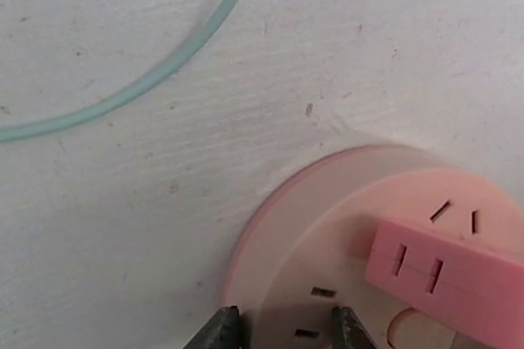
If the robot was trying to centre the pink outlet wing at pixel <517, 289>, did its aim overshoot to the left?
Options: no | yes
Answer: yes
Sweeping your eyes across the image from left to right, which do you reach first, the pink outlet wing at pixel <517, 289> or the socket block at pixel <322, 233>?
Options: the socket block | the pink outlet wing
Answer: the socket block
